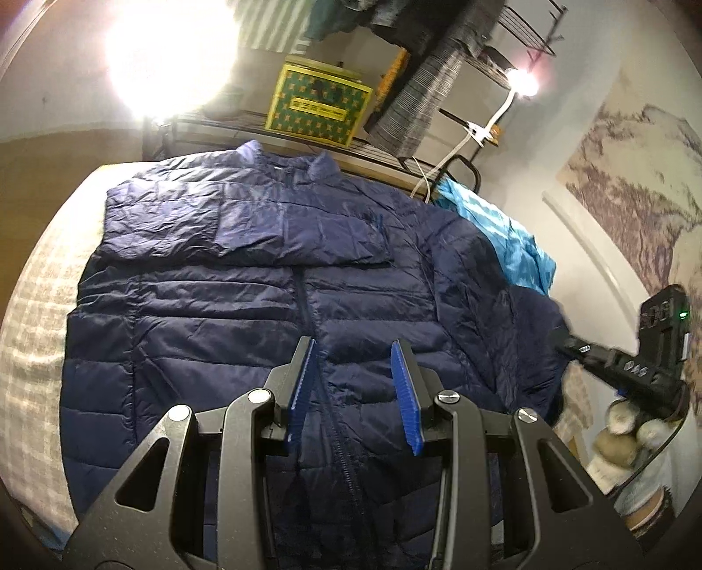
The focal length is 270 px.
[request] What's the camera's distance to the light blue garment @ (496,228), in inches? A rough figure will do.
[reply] Depth: 21in.
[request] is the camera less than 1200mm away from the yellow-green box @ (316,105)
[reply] Yes.
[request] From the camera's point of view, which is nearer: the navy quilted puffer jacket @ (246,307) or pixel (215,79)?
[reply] That's the navy quilted puffer jacket @ (246,307).
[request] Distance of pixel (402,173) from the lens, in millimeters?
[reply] 1197mm from the camera.
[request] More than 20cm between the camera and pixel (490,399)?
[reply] Yes.
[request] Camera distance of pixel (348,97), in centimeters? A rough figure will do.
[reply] Pixel (348,97) sits about 82cm away.
